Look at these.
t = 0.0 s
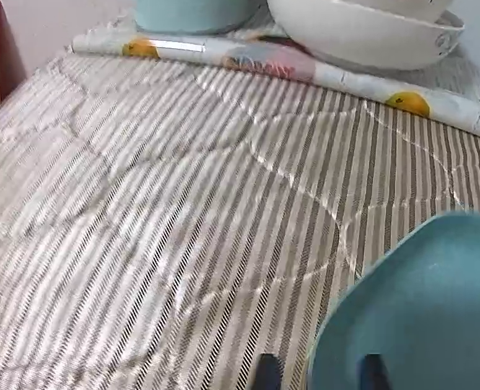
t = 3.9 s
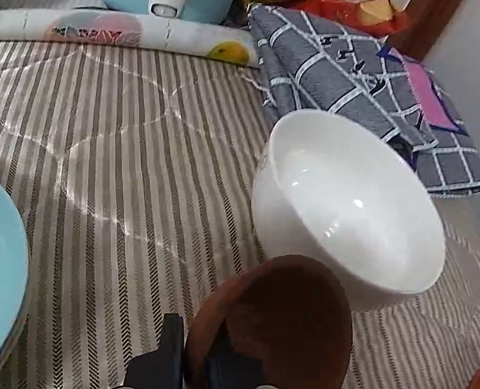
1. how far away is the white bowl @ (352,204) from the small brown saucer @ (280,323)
That's roughly 13.2 cm.
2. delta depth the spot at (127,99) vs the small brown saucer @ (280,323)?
Depth difference is 12.7 cm.
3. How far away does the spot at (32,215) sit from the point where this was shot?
The camera is 16.9 cm from the spot at (32,215).
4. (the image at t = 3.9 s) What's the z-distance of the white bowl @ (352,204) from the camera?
Around 23.8 cm.
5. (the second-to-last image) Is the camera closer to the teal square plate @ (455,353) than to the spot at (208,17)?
yep
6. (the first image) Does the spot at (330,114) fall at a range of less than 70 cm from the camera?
yep
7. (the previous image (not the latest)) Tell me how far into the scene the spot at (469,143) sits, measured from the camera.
I'd say 29.1 cm.
